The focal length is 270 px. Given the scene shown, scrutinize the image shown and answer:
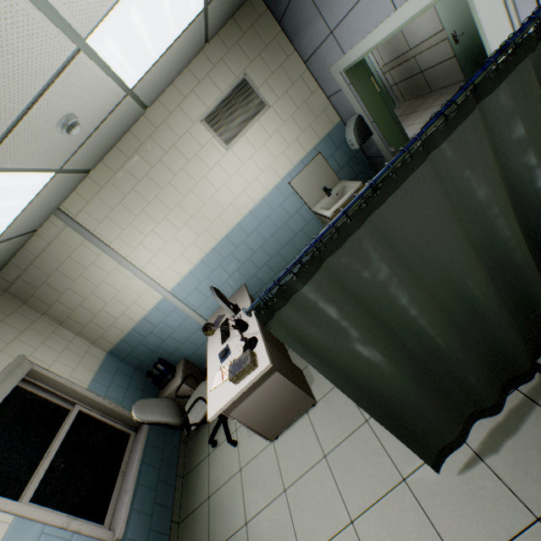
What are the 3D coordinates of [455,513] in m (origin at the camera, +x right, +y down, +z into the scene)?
(1.13, 1.49, 1.66)

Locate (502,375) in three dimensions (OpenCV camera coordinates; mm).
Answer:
(1412, 639, 1651)

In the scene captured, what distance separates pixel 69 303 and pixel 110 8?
139 inches

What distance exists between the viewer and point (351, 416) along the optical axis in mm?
2522

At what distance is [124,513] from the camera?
267 cm

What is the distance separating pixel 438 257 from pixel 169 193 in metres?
3.27

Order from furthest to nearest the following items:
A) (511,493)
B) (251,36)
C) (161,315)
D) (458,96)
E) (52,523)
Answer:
(161,315), (251,36), (52,523), (511,493), (458,96)

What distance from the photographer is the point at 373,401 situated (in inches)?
55.0

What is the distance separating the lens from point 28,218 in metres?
2.85

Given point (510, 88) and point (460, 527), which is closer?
point (510, 88)

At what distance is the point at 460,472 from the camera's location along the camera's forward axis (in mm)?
1762

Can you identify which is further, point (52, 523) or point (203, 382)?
point (203, 382)

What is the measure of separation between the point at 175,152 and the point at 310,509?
13.0ft

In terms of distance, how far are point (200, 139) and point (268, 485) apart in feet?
12.9

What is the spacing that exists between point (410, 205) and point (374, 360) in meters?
0.72

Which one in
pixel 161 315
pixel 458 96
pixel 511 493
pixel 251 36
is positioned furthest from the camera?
pixel 161 315

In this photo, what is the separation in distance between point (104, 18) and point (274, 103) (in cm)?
227

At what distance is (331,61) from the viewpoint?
2.94 meters

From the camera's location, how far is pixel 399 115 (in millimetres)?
7047

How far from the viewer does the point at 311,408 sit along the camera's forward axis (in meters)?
2.89

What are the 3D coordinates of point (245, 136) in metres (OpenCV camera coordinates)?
(-0.32, -1.74, 3.52)

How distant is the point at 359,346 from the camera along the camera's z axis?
1.25 meters

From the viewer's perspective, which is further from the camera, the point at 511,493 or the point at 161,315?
the point at 161,315
